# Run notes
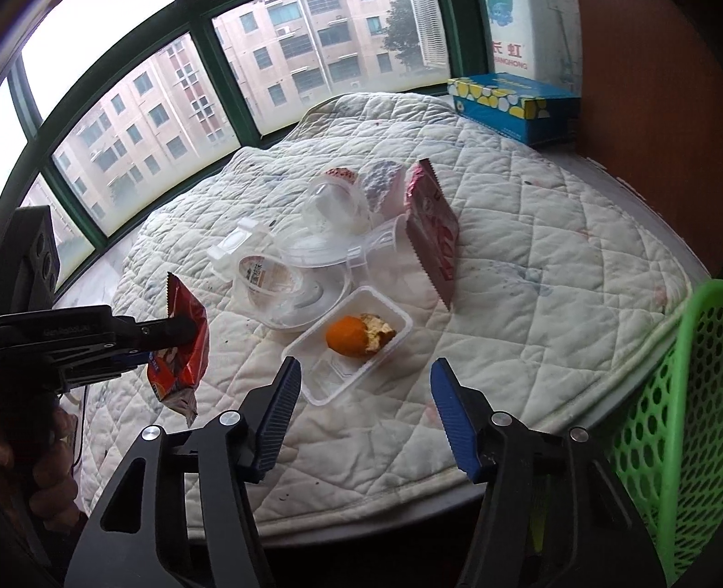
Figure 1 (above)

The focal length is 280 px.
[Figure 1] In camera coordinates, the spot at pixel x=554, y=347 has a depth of 17 cm.
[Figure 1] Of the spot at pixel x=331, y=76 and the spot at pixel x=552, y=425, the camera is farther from the spot at pixel x=331, y=76.
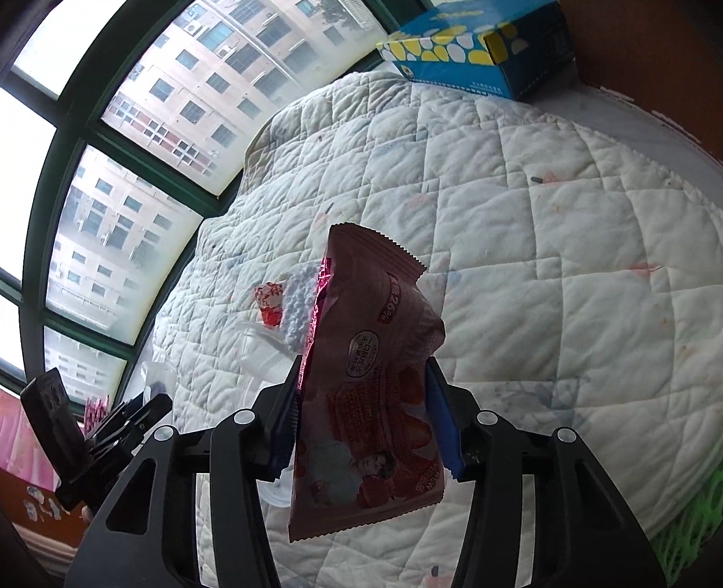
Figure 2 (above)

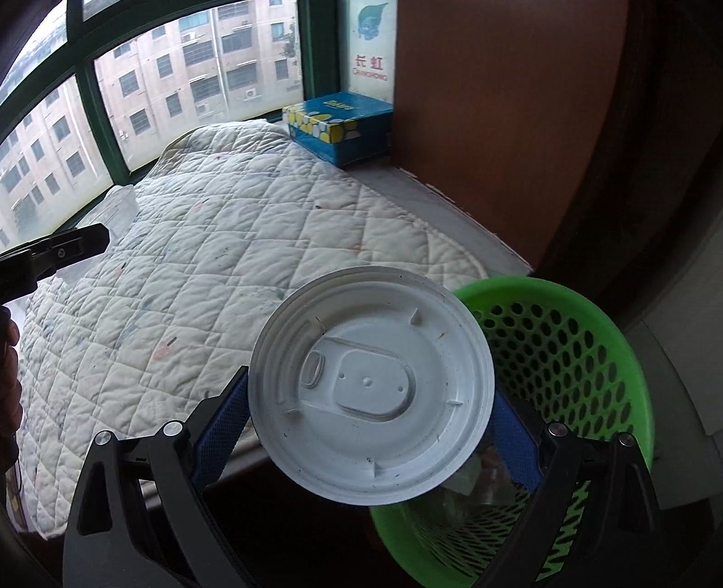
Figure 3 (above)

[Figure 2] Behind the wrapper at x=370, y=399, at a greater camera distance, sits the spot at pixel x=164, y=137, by 31 cm.
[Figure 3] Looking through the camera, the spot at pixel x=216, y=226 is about 37 cm away.
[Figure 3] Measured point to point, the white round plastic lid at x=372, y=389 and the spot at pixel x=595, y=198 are 29 cm apart.
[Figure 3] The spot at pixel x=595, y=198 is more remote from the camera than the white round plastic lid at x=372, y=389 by 10 cm.
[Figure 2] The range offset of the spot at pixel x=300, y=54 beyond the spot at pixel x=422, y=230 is 21 cm.
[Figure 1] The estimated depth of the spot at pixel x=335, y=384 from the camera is 20 cm.
